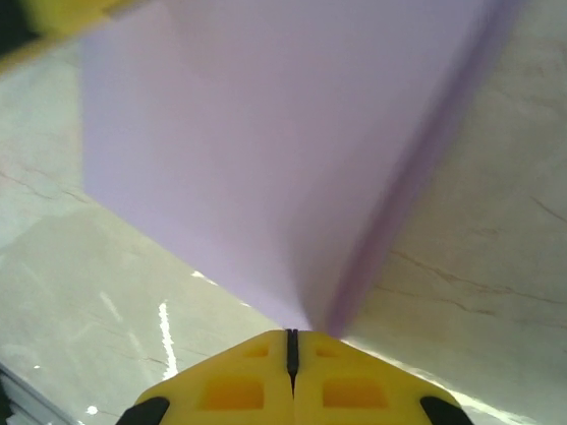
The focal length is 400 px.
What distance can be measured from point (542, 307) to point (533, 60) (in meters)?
0.044

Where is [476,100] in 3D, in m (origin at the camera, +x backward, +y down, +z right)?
(-0.065, -0.019, 0.032)

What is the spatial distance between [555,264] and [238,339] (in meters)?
0.087

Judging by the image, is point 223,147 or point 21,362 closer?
point 223,147

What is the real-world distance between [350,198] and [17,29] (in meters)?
0.063

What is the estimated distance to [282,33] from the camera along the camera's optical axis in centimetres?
7.8

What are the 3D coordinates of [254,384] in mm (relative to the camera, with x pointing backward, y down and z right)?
(-71, 30, -5)

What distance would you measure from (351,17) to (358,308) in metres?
0.063

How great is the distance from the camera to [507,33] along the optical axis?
0.060 metres

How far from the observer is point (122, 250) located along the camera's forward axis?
137mm

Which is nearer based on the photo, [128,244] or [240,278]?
[240,278]

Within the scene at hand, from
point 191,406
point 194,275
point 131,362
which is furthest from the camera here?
point 131,362

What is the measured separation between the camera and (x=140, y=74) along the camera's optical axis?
0.101m

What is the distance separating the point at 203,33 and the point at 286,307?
0.231 ft

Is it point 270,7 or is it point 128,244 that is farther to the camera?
point 128,244

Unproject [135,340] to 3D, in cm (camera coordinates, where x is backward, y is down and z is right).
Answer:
(-15.7, 5.0, -5.7)

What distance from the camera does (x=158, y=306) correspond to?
13.9 centimetres

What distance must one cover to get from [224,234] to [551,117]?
0.254 feet

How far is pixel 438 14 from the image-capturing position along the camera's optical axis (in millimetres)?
63

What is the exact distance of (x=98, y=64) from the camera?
0.108 metres

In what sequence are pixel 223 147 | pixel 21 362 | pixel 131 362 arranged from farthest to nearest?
pixel 21 362 → pixel 131 362 → pixel 223 147

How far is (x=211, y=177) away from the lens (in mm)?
103

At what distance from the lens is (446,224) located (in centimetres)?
7.6
